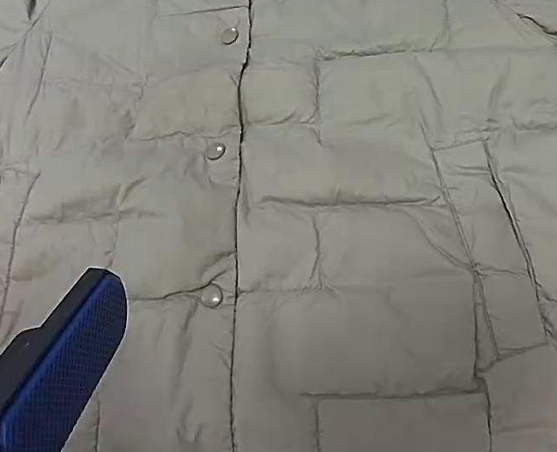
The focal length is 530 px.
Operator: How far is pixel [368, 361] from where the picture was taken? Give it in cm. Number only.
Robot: 30.7
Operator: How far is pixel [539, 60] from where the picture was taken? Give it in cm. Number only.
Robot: 33.1
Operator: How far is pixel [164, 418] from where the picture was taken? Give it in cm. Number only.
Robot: 31.1
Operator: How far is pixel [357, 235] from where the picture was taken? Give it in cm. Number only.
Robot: 33.5
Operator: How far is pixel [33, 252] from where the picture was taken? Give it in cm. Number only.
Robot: 37.6
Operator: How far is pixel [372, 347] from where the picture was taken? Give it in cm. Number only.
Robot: 30.9
